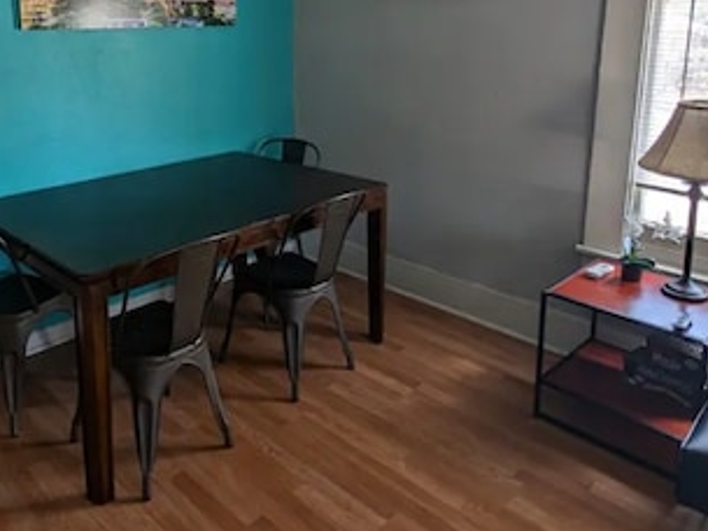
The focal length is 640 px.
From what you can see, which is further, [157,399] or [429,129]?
[429,129]

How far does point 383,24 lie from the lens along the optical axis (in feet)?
10.9

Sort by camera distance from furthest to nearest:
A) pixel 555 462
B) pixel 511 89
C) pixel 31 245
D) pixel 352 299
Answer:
1. pixel 352 299
2. pixel 511 89
3. pixel 555 462
4. pixel 31 245

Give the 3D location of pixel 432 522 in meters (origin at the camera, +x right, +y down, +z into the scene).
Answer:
(0.20, 0.75, 2.13)

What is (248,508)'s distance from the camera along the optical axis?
2.08m

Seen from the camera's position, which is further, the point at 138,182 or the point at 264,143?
the point at 264,143

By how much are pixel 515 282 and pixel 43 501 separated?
2.26m

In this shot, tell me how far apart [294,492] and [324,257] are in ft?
2.85

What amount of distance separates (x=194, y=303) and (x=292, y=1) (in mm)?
2369

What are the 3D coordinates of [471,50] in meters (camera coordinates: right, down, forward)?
(0.53, -1.03, 3.07)

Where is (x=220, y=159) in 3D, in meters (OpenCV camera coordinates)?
(-0.73, -0.57, 3.31)

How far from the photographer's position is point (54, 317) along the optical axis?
2791mm

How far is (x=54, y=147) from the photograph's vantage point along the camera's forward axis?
2634 millimetres

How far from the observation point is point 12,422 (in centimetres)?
224

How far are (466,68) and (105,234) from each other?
75.0 inches

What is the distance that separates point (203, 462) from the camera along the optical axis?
224cm

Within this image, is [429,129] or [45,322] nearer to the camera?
[45,322]

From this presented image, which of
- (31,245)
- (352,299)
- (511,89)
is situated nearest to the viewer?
(31,245)

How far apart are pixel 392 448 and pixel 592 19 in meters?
1.86

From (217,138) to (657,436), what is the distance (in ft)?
7.66

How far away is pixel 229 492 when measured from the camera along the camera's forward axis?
2129 millimetres

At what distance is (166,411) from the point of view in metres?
2.49

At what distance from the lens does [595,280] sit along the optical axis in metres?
2.69
